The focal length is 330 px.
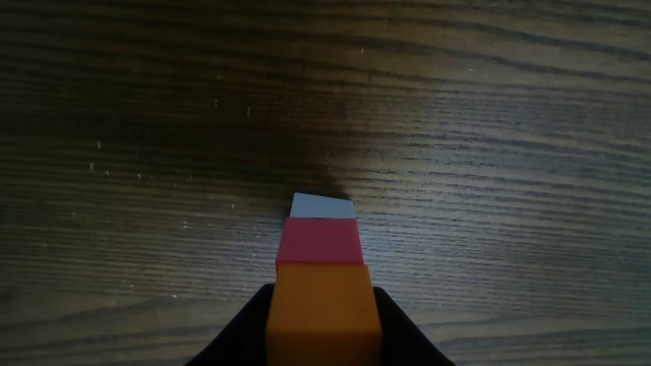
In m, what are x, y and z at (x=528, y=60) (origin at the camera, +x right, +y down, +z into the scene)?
(0.079, -0.047, 0.123)

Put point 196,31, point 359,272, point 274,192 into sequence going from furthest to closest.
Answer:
point 274,192, point 196,31, point 359,272

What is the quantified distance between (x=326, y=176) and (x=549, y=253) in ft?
0.369

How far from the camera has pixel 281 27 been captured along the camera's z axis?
0.120m

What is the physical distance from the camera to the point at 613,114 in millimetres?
130

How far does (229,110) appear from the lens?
5.17 inches

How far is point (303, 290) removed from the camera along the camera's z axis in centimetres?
8.5

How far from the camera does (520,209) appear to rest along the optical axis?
0.479 feet

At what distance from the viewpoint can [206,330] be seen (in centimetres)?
17.2

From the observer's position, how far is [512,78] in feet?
0.413

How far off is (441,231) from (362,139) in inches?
2.25

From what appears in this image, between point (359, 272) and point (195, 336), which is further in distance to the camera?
point (195, 336)

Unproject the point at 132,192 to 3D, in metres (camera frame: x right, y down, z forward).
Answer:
(-0.082, 0.004, 0.144)

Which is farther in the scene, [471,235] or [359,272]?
[471,235]

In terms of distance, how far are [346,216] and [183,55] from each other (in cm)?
8.9

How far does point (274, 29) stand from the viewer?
121 millimetres

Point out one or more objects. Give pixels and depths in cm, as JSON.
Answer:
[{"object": "white cube", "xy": [322, 206], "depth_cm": 13.8}, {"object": "orange cube", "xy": [322, 311], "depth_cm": 7.8}, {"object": "red cube", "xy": [319, 242], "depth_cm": 10.7}]

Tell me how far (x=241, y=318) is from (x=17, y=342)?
180 millimetres
